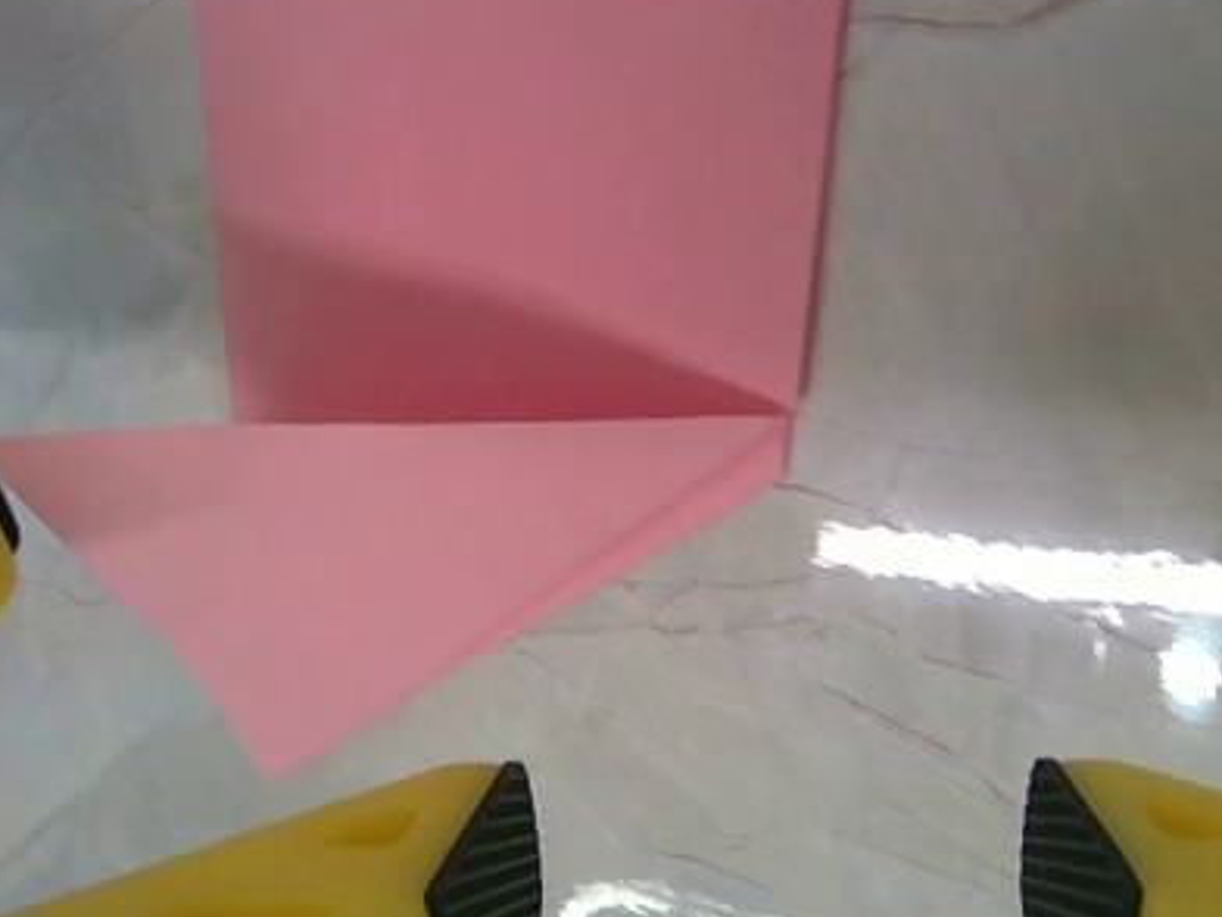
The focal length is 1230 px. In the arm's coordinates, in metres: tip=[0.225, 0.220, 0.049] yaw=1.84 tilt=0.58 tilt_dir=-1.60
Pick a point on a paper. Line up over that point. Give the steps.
Paper: at (528, 10)
Spot straight below the gripper: (989, 600)
Gap right in the image ≈ -0.056 m
Gap up in the image ≈ 0.059 m
Image right, in the arm's axes = (cos(yaw), sin(yaw)) = (cos(1.84), sin(1.84)) = (-0.266, 0.964)
Image up, in the arm's axes = (-sin(yaw), cos(yaw)) = (-0.964, -0.266)
Move = gap right · image right + gap up · image up = -0.056 · (-0.266, 0.964) + 0.059 · (-0.964, -0.266) = (-0.042, -0.070) m
Goal = tip + move = (0.225, 0.220) + (-0.042, -0.070) = (0.183, 0.150) m
Length of the move = √((-0.042)² + (-0.070)²) = 0.082 m
Lined up to begin with (within 0.02 m)? 0.082 ≥ 0.02, so no
